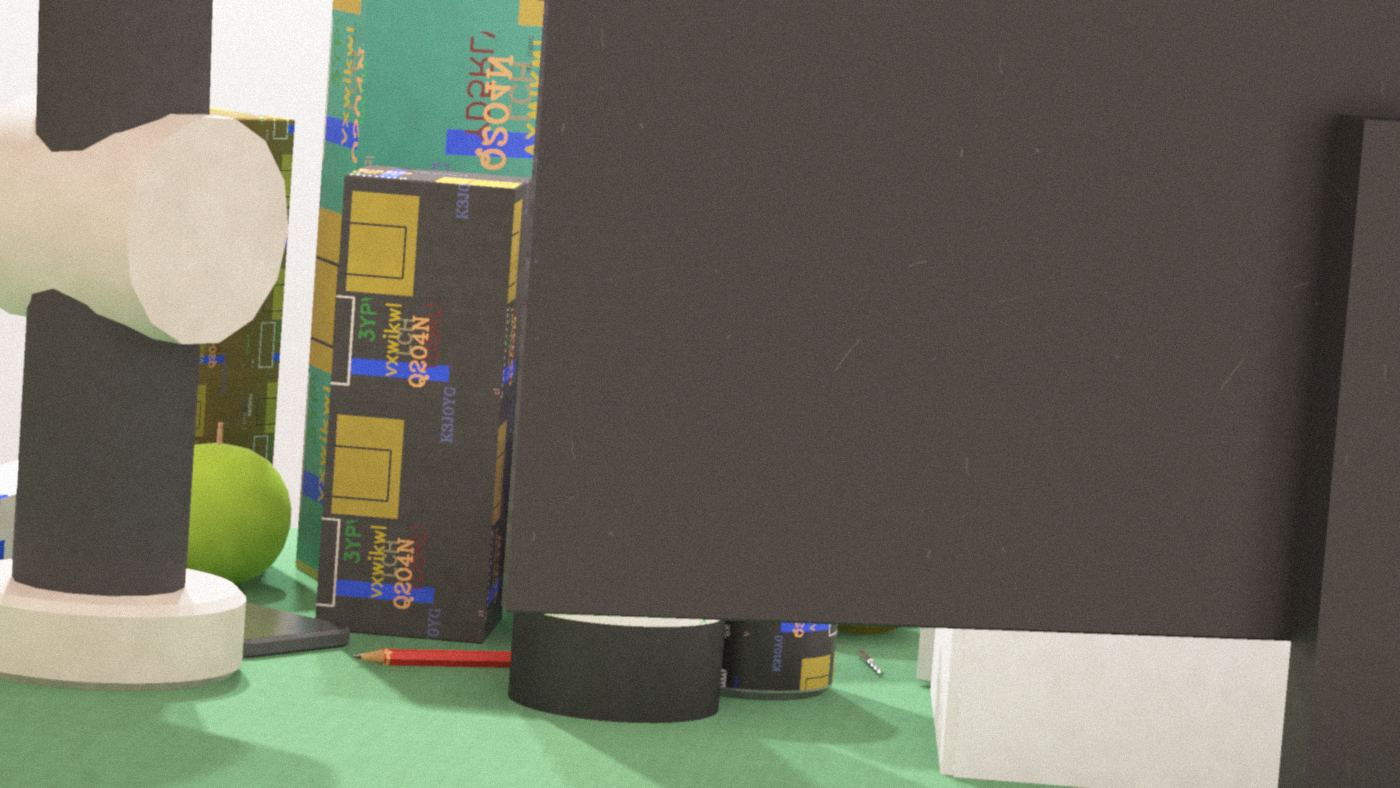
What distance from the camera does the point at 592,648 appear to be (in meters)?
1.88

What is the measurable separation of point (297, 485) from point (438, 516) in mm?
675

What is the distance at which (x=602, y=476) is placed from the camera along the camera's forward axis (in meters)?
1.55

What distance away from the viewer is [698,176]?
5.067ft

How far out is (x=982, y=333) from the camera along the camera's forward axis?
61.94 inches

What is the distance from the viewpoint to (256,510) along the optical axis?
211.0 cm

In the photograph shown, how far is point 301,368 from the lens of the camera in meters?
2.69

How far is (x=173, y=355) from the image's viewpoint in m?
1.88

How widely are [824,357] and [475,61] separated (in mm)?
617

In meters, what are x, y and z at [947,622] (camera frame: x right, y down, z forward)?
(0.085, 0.078, 1.584)

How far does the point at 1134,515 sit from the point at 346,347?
1.743 feet

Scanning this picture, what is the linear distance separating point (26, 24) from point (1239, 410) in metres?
1.25

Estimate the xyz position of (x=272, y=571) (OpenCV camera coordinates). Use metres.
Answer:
(-0.203, 0.084, 2.190)

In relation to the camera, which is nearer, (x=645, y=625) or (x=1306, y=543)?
(x=1306, y=543)

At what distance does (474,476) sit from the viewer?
2.03 meters

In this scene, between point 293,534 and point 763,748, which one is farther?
point 293,534

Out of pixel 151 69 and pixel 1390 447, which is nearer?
pixel 1390 447
